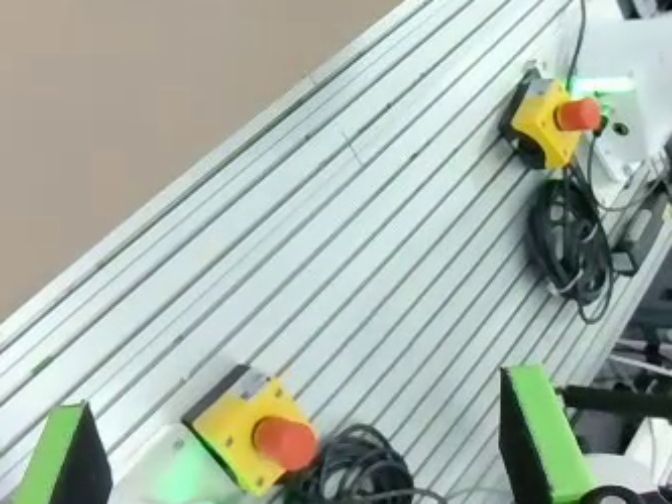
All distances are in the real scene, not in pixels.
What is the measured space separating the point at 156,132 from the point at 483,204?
0.482 metres

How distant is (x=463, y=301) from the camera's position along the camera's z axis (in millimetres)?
805

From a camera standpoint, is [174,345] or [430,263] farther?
[430,263]

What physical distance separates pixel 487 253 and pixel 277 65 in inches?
16.87

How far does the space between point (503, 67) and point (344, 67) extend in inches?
9.57

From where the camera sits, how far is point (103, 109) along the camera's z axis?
0.403m

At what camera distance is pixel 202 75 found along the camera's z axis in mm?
442

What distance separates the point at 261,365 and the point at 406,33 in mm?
368

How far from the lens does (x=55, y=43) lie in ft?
1.249

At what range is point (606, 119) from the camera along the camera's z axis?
89.3 cm

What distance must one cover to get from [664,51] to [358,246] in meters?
0.447

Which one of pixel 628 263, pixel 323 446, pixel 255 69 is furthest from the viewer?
pixel 628 263

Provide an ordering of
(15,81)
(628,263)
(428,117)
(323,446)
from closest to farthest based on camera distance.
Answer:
(15,81) < (323,446) < (428,117) < (628,263)

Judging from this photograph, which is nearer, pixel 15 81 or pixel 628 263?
pixel 15 81

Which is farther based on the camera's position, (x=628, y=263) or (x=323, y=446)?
(x=628, y=263)

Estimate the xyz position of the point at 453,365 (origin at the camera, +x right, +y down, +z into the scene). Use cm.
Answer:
(13.0, 12.7, 80.0)

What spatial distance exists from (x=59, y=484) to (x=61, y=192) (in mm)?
296

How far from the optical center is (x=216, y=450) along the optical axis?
1.879 ft

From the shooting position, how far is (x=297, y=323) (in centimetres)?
66.9

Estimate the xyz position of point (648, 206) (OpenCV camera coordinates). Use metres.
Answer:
(0.462, -0.061, 1.016)

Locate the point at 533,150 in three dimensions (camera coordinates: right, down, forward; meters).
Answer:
(0.233, -0.117, 0.836)

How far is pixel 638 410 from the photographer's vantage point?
0.683 metres

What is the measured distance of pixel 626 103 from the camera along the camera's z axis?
861 millimetres
